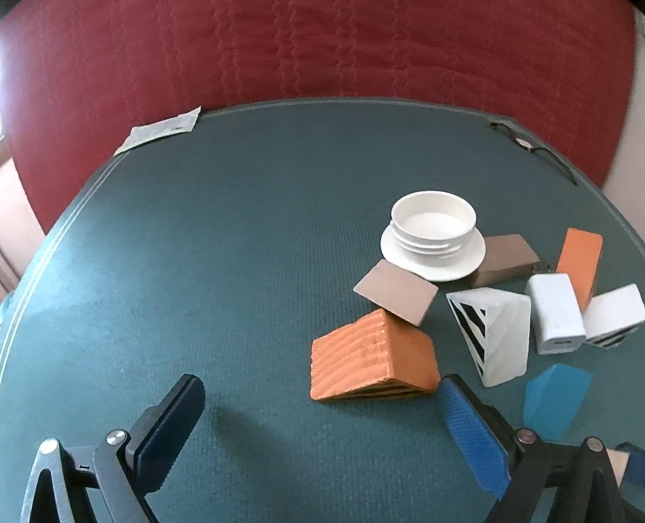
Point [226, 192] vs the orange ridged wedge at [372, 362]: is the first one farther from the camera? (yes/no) yes
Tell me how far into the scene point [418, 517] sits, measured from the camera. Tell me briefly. The camera is separated from point [418, 517] by 0.071 m.
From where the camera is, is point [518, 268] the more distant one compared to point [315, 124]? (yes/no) no
